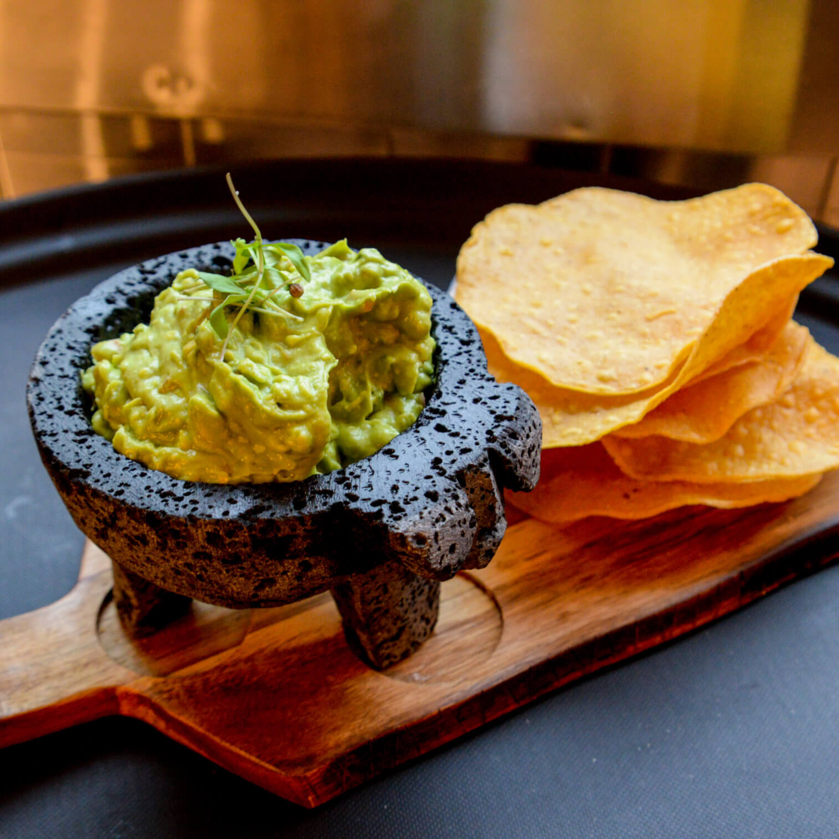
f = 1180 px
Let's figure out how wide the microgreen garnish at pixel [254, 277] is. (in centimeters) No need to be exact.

3 centimeters

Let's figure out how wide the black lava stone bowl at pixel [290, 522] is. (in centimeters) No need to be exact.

12 centimeters

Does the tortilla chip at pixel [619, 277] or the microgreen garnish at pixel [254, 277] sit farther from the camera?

The tortilla chip

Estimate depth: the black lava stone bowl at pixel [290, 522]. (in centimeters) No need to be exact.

29 centimeters

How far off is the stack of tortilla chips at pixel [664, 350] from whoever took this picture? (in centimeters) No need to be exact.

39 centimeters

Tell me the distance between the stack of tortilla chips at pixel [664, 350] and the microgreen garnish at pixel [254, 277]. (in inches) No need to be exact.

6 inches

